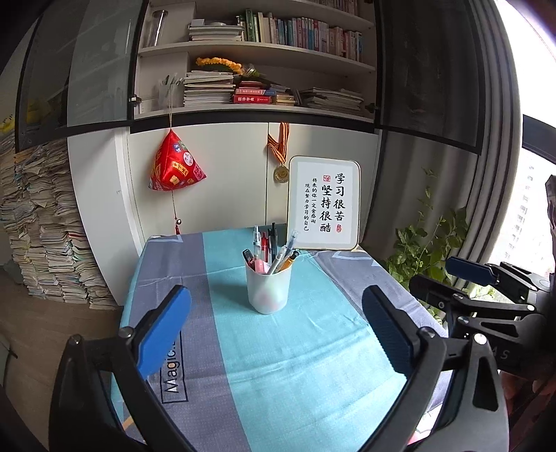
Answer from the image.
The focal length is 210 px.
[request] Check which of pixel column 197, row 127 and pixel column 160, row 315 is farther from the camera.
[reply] pixel column 197, row 127
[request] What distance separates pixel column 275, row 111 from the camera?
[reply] about 71.1 cm
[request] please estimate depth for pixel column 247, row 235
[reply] about 60.0 cm
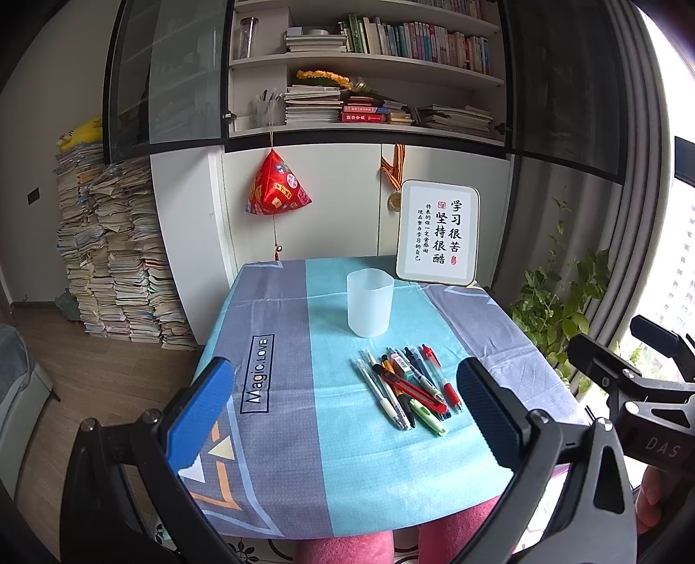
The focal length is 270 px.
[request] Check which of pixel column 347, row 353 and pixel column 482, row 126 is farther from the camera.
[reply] pixel column 482, row 126
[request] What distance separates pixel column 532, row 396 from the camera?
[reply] about 30.8 cm
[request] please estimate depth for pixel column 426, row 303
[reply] about 53.6 cm
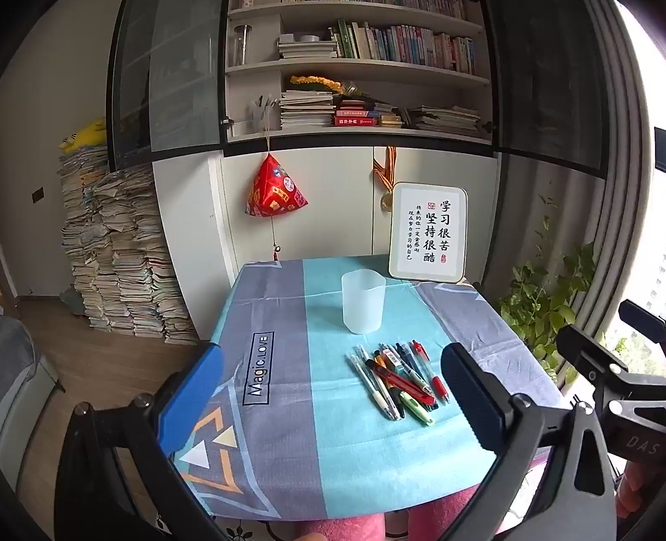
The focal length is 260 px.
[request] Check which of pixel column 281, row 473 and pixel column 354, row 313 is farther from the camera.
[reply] pixel column 354, row 313
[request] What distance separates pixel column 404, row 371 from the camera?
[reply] about 36.3 cm
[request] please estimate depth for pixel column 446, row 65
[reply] about 76.3 cm
